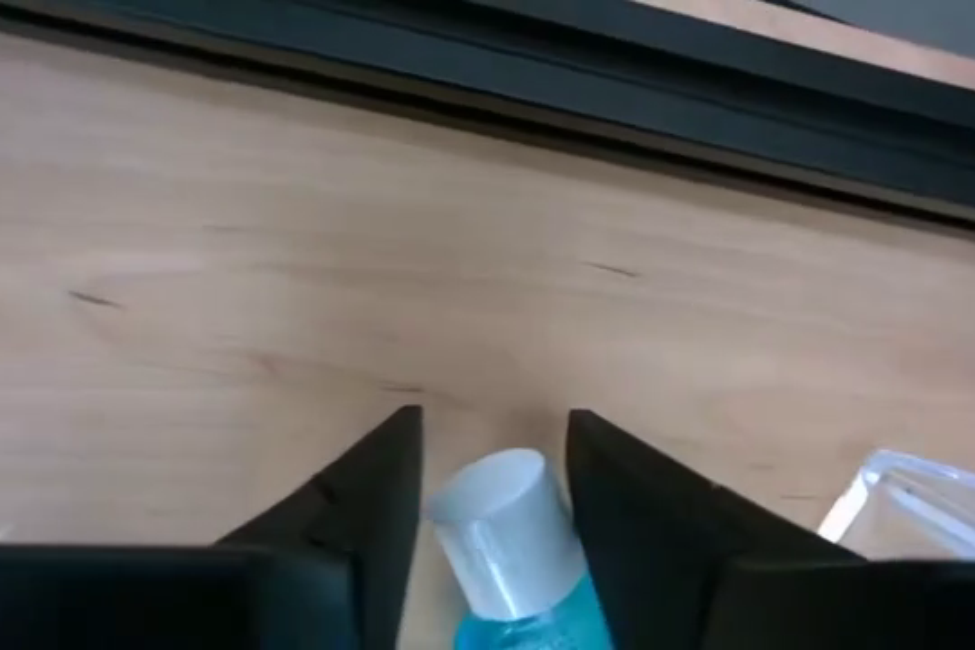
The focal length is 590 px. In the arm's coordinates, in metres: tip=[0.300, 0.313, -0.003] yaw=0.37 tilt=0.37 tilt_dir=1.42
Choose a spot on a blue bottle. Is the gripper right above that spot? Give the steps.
Blue bottle: at (499, 515)
Going straight down, the gripper lands at: (492, 432)
Gap right in the image ≈ -0.003 m
Gap up in the image ≈ -0.011 m
Image right, in the arm's axes = (cos(yaw), sin(yaw)) = (cos(0.37), sin(0.37)) = (0.932, 0.362)
Image up, in the arm's axes = (-sin(yaw), cos(yaw)) = (-0.362, 0.932)
Move = gap right × image right + gap up × image up = -0.003 × (0.932, 0.362) + (-0.011) × (-0.362, 0.932) = (0.001, -0.011) m
Target = tip + move = (0.300, 0.313) + (0.001, -0.011) = (0.301, 0.302) m
Distance to move = √(0.001² + (-0.011)²) = 0.011 m
Lined up (within 0.02 m)? 0.011 < 0.02, so yes
